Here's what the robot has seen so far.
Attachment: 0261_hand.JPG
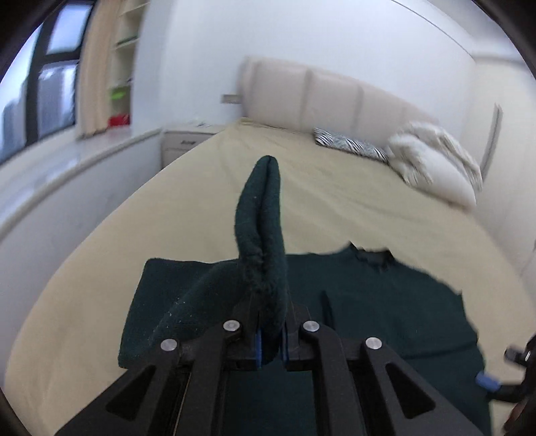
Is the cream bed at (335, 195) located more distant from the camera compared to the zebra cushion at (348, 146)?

no

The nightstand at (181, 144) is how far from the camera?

1.74 metres

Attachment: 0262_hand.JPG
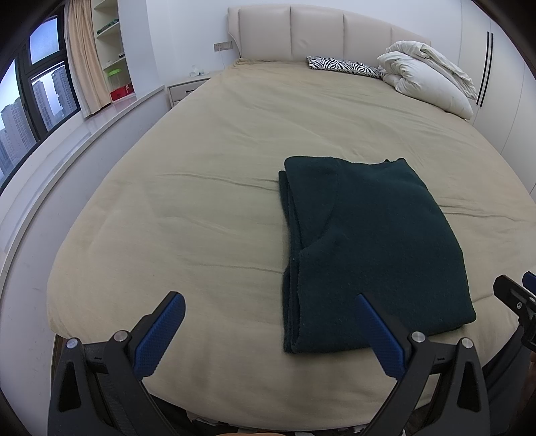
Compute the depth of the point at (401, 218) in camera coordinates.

0.21 metres

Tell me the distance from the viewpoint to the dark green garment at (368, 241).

0.19 metres

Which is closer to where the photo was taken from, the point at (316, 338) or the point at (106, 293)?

the point at (316, 338)

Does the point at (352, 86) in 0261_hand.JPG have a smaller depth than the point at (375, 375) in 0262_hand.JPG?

no

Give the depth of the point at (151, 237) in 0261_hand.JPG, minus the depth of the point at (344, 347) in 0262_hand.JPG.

0.20 metres

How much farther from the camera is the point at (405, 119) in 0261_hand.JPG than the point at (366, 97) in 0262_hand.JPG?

0.69 metres

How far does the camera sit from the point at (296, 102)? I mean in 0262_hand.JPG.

0.48 metres

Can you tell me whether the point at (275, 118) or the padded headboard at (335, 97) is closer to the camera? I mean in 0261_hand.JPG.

the padded headboard at (335, 97)

